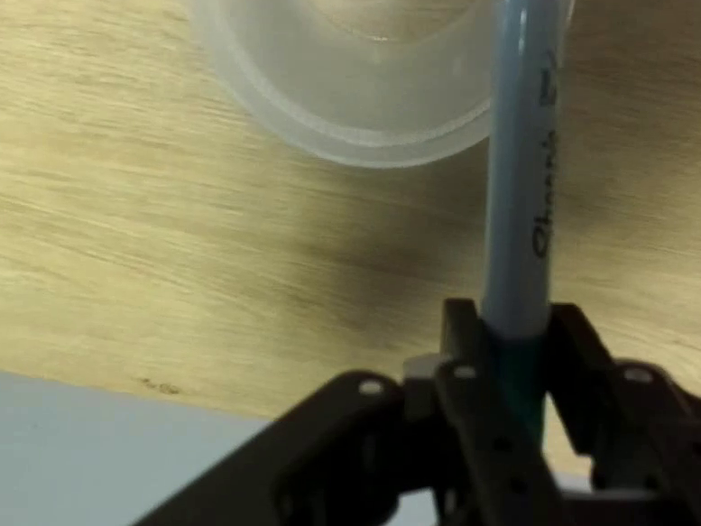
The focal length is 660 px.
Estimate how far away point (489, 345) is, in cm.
15.0
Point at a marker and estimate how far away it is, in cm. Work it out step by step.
Location: (529, 25)
Endpoints: (488, 197), (552, 201)
Apparent span = √((552 − 488)² + (201 − 197)²) = 64 px
Actual span ≈ 1.4 cm
Depth = focal length × actual span / apparent span = 660 × 1.4 / 64 = 14.4 cm
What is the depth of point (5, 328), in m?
0.402
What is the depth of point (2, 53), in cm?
29.6
